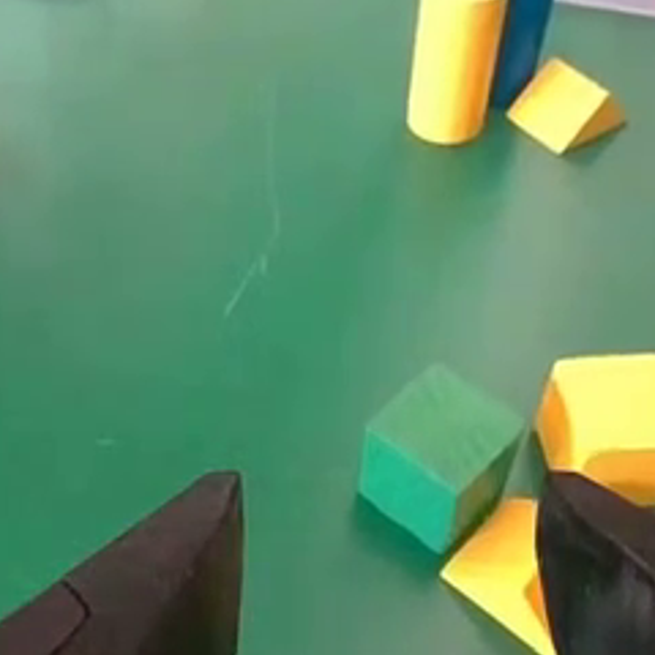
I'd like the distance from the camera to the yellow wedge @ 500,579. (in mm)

around 218 mm

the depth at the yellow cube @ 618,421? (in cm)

around 22.3 cm

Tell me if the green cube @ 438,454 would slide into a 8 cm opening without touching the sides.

yes

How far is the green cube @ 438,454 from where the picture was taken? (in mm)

around 216 mm

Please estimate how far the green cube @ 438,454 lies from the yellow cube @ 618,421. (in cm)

around 4.8 cm

